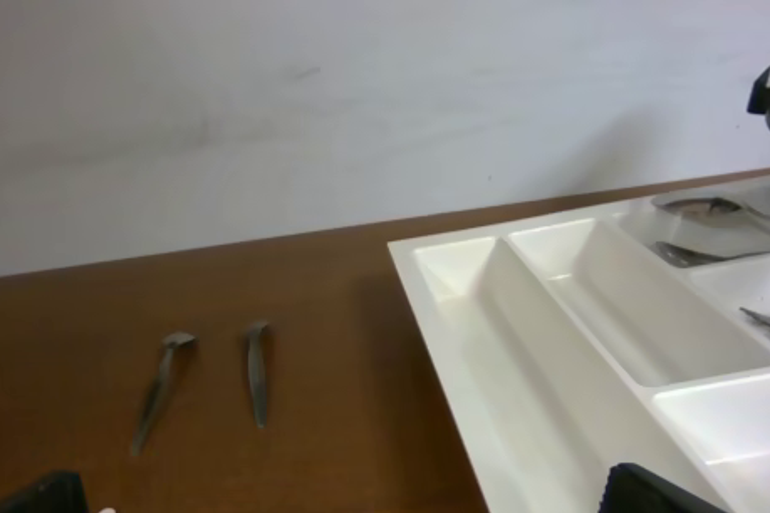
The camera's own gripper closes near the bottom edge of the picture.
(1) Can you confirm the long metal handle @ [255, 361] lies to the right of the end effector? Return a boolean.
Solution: false
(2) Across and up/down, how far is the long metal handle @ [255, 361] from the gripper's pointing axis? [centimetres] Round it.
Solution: Move 7 cm left and 16 cm down.
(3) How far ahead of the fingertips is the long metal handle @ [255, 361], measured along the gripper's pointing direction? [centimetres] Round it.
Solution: That'd be 29 cm.
